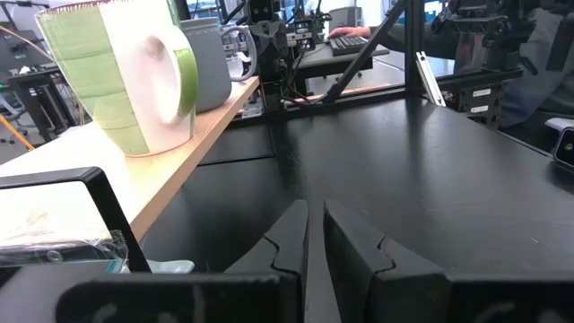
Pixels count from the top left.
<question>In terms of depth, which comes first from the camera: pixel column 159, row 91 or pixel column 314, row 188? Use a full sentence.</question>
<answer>From the camera's viewpoint, the closer of pixel column 159, row 91 and pixel column 314, row 188 is pixel column 159, row 91.</answer>
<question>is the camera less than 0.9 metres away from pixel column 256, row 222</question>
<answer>Yes</answer>
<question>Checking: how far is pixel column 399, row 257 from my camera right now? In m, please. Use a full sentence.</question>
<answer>Pixel column 399, row 257 appears at a camera distance of 0.064 metres.</answer>
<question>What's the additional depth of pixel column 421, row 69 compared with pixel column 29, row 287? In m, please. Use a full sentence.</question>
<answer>The depth gap between pixel column 29, row 287 and the farther pixel column 421, row 69 is 0.352 metres.</answer>
